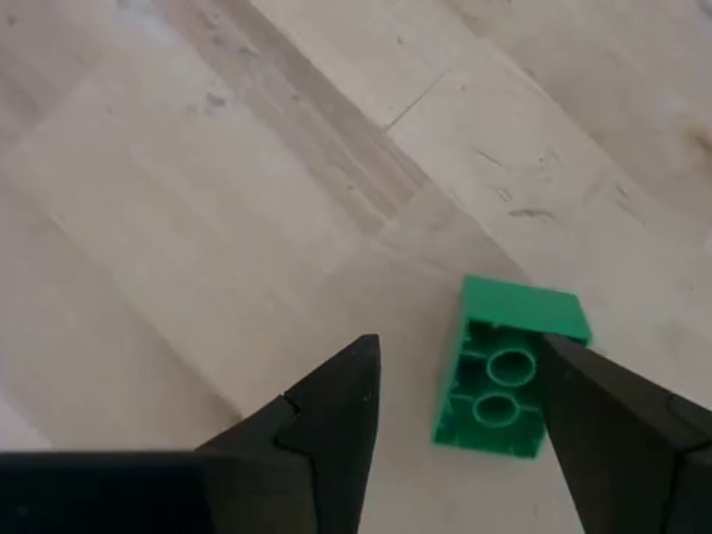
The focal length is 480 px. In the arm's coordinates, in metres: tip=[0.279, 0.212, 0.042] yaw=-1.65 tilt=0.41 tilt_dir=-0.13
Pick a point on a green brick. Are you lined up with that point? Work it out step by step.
Green brick: at (505, 384)
Going straight down, the gripper lands at: (444, 340)
Error right in the image ≈ 0.016 m
Error up in the image ≈ -0.013 m
Image right, in the arm's axes = (cos(yaw), sin(yaw)) = (cos(-1.65), sin(-1.65)) = (-0.079, -0.997)
Image up, in the arm's axes = (-sin(yaw), cos(yaw)) = (0.997, -0.079)
Move = error right · image right + error up · image up = 0.016 · (-0.079, -0.997) + (-0.013) · (0.997, -0.079) = (-0.014, -0.015) m
Goal = tip + move = (0.279, 0.212) + (-0.014, -0.015) = (0.265, 0.197) m
Distance to move = √((-0.014)² + (-0.015)²) = 0.021 m
Lined up (within 0.02 m)? 0.021 ≥ 0.02, so no
